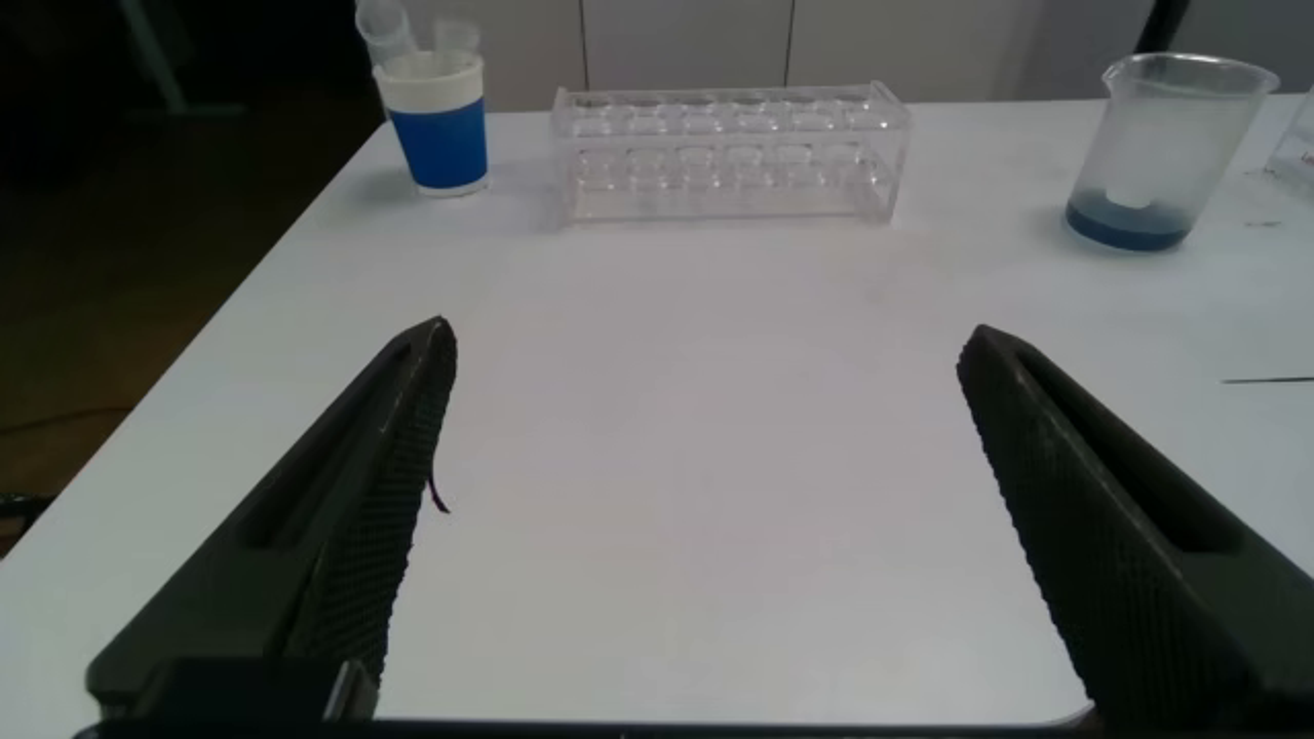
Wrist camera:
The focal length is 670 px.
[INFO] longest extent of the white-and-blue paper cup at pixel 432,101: 0.10 meters
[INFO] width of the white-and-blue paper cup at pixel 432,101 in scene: 0.06 meters
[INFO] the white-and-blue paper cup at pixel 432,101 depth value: 0.46 meters
